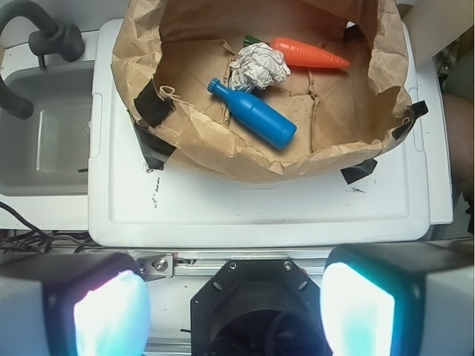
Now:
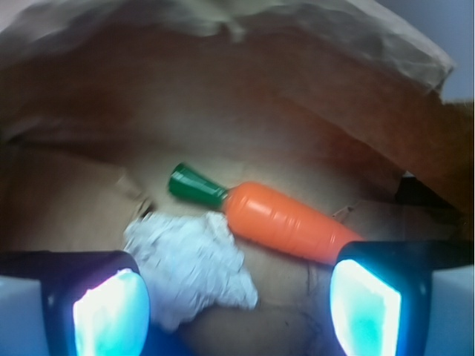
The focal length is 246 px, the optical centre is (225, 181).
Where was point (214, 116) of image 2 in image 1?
[257, 12]
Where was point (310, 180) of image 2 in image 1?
[304, 38]
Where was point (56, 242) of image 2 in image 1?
[194, 81]
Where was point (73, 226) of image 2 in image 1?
[200, 73]
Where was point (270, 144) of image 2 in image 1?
[283, 23]
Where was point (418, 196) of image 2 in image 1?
[352, 35]
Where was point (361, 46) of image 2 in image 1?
out of view
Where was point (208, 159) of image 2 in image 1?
[255, 35]
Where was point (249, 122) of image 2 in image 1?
[273, 13]
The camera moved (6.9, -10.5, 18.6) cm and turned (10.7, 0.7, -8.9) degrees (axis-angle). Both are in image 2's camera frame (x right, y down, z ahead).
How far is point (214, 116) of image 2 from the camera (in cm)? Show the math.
Match in image 1: (257, 12)
Lens distortion: too large to triangulate
Estimated depth ≈ 13.5 cm
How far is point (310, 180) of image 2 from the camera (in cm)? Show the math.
Match in image 1: (304, 38)
Lens distortion: too large to triangulate
Estimated depth ≈ 14.4 cm
